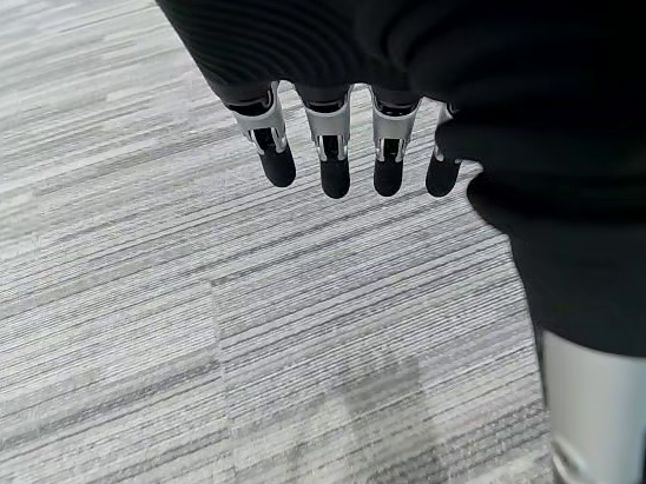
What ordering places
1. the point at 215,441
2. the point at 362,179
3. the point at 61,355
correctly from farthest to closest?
1. the point at 362,179
2. the point at 61,355
3. the point at 215,441

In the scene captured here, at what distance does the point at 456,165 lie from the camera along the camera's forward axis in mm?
172

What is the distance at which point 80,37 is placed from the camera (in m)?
0.891

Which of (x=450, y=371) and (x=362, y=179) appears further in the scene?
(x=362, y=179)

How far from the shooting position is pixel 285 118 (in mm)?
600

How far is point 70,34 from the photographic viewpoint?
0.907 metres

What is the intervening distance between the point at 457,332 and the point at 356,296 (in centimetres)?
10.8

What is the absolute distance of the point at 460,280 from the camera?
0.373 metres

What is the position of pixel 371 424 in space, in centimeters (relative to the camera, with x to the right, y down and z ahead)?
(4.2, 15.6, 30.3)

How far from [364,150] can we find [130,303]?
353 millimetres

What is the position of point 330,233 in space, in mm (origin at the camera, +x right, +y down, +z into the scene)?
(10, -9, 442)

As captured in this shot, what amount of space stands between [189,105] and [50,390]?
1.557ft

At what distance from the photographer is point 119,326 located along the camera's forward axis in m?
0.408

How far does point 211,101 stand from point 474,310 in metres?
0.549

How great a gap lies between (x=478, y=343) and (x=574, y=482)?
27.2 centimetres

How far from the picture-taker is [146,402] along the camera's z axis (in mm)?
351

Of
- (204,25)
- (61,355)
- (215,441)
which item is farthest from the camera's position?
(61,355)

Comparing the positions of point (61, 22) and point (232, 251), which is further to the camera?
point (61, 22)

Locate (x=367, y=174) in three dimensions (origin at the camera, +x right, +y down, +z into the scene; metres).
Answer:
(0.060, -0.089, 0.493)

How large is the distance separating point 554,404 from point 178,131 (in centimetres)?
64.3

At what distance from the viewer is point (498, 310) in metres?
0.347

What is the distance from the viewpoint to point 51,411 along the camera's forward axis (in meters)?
0.361

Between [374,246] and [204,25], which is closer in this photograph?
[204,25]
